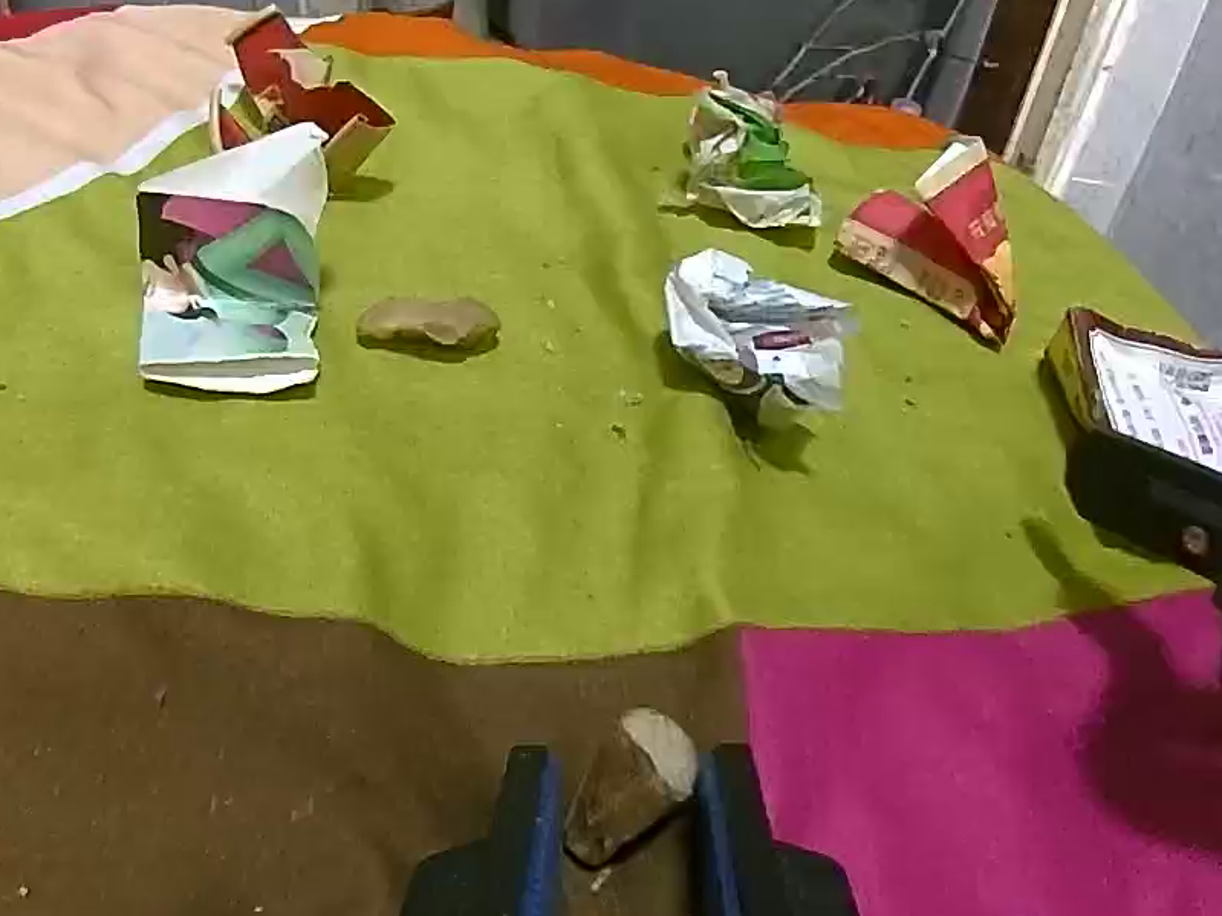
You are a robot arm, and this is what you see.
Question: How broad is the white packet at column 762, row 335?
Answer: roughly 1.5 inches

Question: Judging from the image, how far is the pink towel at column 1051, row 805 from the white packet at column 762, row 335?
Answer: roughly 4.1 inches

